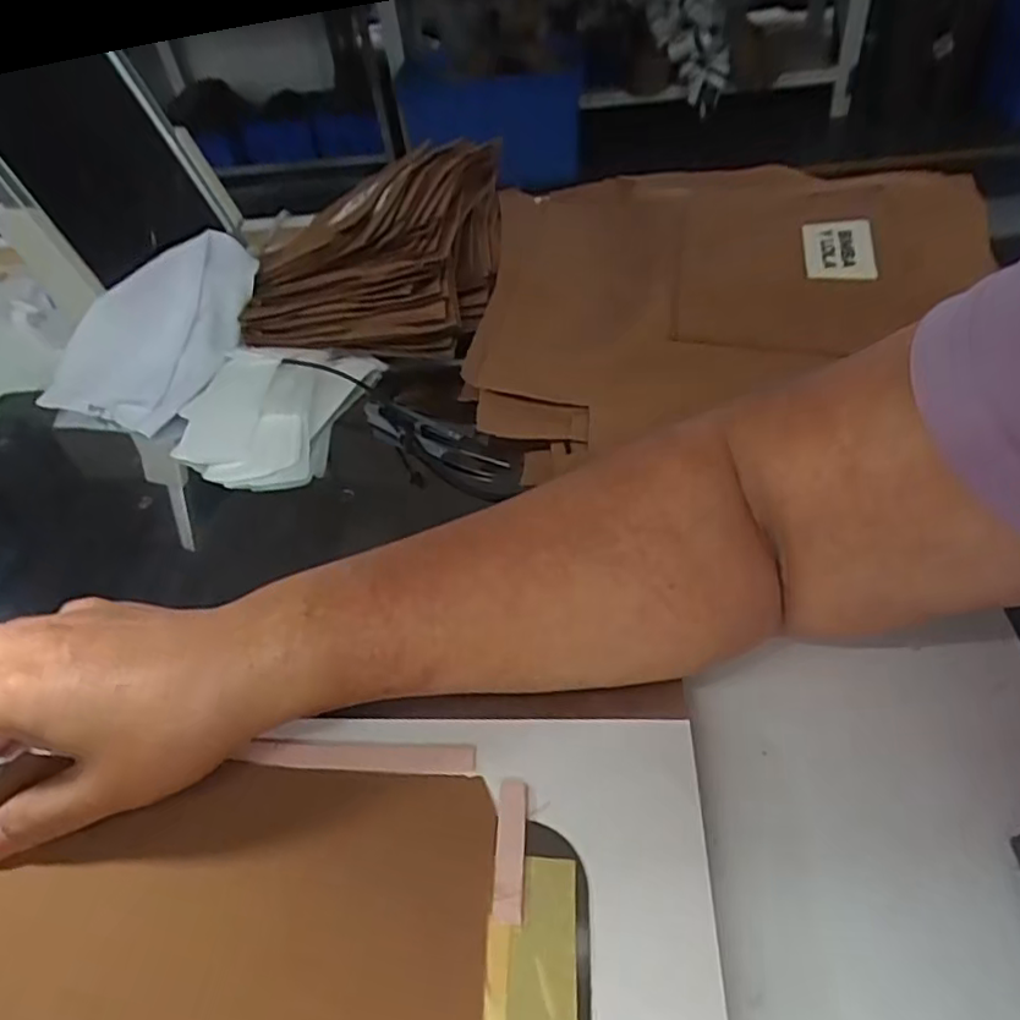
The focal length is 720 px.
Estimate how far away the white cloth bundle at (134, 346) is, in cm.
48.4
